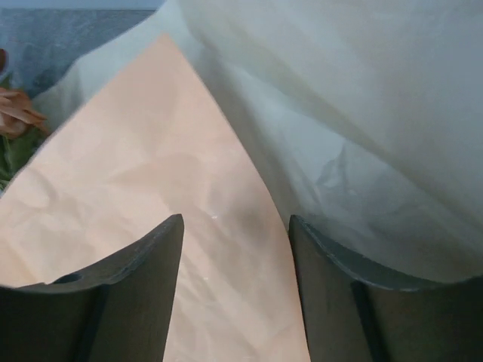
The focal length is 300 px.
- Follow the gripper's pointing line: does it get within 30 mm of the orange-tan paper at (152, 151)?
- No.
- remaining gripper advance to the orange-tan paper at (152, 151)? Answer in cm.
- Approx. 5.5 cm.
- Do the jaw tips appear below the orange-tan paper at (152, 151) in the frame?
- Yes.
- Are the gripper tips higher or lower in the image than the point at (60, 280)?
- Higher.
